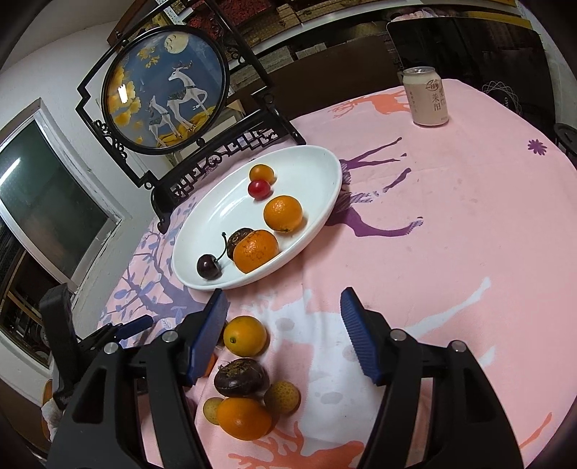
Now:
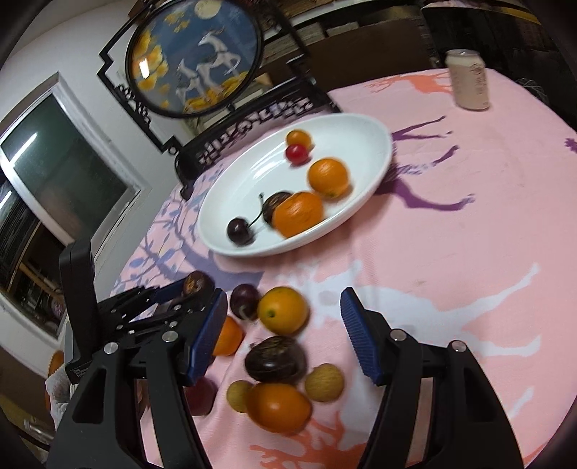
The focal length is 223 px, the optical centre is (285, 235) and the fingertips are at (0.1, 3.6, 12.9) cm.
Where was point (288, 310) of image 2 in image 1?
[247, 336]
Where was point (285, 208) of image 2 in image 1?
[242, 247]
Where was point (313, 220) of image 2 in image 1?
[266, 256]
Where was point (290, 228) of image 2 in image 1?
[246, 265]
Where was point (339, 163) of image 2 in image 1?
[292, 200]
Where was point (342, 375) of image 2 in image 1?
[297, 390]
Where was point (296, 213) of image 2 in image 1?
[251, 251]
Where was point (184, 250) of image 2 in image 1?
[163, 283]
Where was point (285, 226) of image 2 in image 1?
[242, 264]
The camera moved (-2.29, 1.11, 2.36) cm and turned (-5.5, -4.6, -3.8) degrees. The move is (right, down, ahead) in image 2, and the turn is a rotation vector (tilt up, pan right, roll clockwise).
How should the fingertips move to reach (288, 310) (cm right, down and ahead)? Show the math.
Same point in image 1: (247, 336)
Lens distortion: too large to triangulate
Depth by eye: about 14.0 cm
Right of the camera: about 0.2 cm
Down from the camera: about 4.9 cm
From the fingertips = (right, down, depth) - fingertips = (0.2, 4.9, 14.0) - (0.1, 3.6, 12.9) = (0.1, 1.3, 1.1) cm
Between the fingers? maybe
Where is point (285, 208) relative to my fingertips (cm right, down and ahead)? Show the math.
Same point in image 1: (242, 247)
Lens distortion: small
With the camera's turn undone = (242, 247) rotated by (5.5, 4.6, 3.8) degrees = (260, 223)
Disparity in x = 260 - 285 = -25 px
Pixels from centre = 260 - 285 = -25 px
Depth = (focal length * move right - pixels from centre * move ahead) / disparity = (223 * (-2.29) - (-25) * 2.36) / (-25) = (-510.67 - (-59)) / (-25) = -451.67 / (-25) = 18.1 cm
Right of the camera = (x - centre x) * depth / focal length = (285 - 285) * 18.1 / 223 = 0.0 cm
Down from the camera = (y - centre y) * depth / focal length = (208 - 235) * 18.1 / 223 = -2.2 cm
From the fingertips = (right, down, depth) - fingertips = (0.0, -2.2, 18.1) - (0.1, 3.6, 12.9) = (-0.1, -5.8, 5.2) cm
Between the fingers? no
